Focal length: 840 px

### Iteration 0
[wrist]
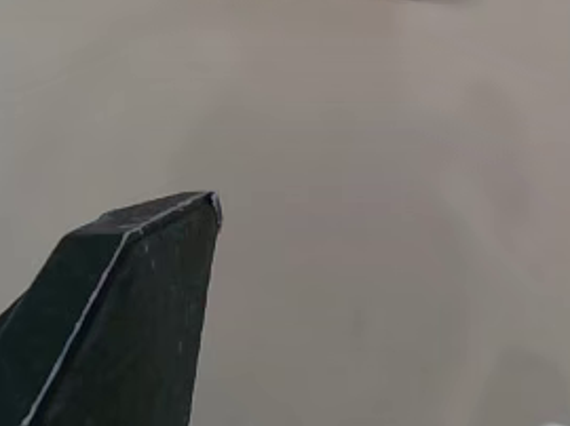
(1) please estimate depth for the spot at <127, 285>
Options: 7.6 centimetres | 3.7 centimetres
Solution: 7.6 centimetres

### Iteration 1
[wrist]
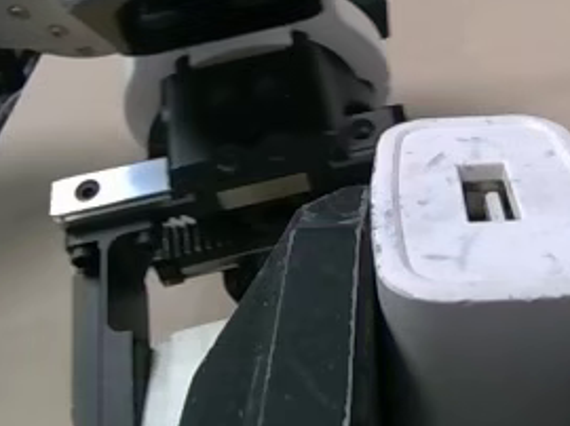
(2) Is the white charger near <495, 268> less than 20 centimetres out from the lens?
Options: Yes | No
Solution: Yes
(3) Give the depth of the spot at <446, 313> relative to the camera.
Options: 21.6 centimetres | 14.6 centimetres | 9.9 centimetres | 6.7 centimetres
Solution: 6.7 centimetres
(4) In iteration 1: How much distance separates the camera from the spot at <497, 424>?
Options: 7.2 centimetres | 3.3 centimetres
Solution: 7.2 centimetres
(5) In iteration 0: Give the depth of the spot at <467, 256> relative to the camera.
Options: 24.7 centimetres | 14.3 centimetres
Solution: 24.7 centimetres
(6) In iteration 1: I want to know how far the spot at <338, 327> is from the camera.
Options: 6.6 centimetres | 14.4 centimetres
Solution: 6.6 centimetres
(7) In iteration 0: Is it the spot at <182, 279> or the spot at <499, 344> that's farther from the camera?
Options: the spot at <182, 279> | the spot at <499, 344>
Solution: the spot at <499, 344>
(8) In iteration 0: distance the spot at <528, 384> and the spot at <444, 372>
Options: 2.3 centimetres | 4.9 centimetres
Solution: 2.3 centimetres
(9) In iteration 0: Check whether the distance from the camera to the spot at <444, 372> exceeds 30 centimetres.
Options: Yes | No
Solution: No
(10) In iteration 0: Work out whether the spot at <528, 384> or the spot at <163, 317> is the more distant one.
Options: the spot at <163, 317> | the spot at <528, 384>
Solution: the spot at <528, 384>
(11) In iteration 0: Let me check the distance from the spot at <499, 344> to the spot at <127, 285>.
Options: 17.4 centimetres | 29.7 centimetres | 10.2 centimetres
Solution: 17.4 centimetres
